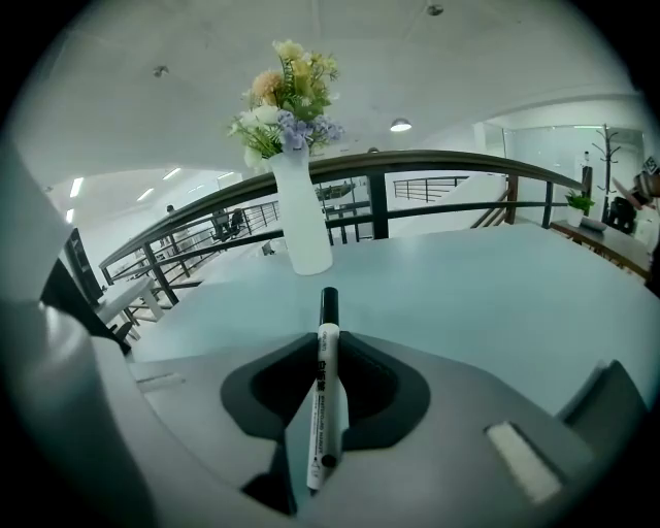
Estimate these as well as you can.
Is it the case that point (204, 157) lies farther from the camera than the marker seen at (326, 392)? Yes
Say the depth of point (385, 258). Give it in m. 0.337 metres
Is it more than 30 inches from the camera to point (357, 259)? No
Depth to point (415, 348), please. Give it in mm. 139 millimetres
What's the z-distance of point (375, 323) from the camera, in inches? 7.2 inches
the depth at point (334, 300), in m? 0.132 metres
